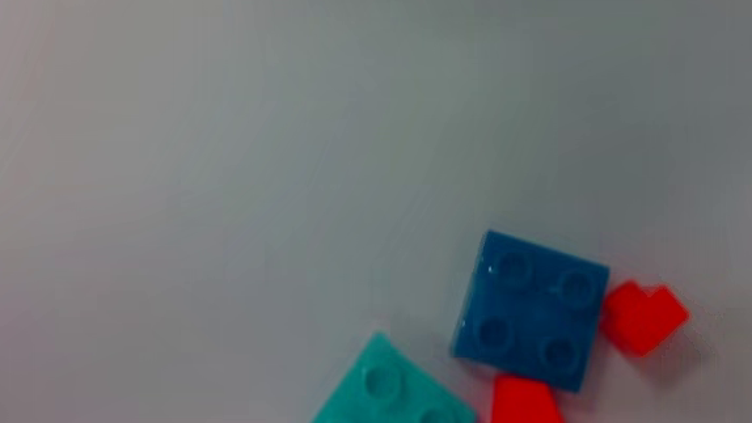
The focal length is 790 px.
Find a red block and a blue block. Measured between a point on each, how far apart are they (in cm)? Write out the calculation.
Red block: at (642, 317), depth: about 18.9 cm
Blue block: at (535, 300), depth: about 18.8 cm
Difference in the image plane: about 2.6 cm
Depth difference = 18.9 - 18.8 = 0.1 cm
Total distance = sqrt(difference in the image plane^2 + depth difference^2) = sqrt(2.6^2 + 0.1^2) = 2.6 cm
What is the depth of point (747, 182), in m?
0.210
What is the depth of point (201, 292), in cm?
19.8
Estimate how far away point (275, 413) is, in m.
0.193
